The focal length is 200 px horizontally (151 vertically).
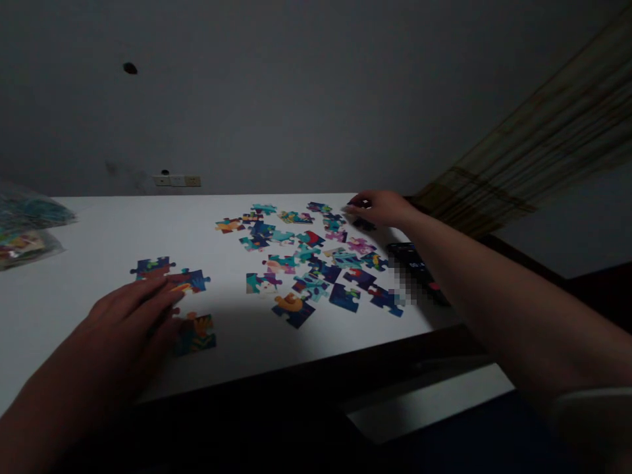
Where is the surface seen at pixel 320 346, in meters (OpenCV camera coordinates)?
(0.003, 0.176, 0.258)

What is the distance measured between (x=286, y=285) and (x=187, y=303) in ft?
0.475

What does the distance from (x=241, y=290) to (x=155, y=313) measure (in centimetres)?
11.3

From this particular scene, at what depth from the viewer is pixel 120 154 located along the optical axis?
815mm

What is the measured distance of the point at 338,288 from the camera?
339mm

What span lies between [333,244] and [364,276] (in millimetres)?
97

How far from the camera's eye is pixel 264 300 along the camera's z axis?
11.12 inches

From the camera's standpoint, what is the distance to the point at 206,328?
229 mm

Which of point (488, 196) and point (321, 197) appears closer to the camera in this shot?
point (321, 197)

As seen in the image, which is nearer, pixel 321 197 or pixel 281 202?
pixel 281 202

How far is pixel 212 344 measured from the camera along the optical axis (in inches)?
8.64

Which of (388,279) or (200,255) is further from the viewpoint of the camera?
(388,279)

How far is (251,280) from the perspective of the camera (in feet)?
0.985

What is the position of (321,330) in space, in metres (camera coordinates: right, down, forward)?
(0.004, 0.160, 0.275)

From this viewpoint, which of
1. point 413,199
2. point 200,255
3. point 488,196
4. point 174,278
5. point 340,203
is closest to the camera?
point 174,278

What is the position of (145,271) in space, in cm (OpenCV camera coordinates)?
(-25.0, 6.9, 25.3)

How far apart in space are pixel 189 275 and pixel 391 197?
401 mm

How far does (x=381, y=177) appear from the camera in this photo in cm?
198.0

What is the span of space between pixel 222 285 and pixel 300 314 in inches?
4.84

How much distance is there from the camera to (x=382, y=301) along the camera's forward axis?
34.7 cm

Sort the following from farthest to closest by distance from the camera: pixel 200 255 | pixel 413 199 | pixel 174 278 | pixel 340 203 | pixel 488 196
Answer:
1. pixel 413 199
2. pixel 488 196
3. pixel 340 203
4. pixel 200 255
5. pixel 174 278

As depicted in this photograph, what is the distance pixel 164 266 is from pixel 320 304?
249mm

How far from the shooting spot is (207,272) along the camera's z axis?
28.8 cm
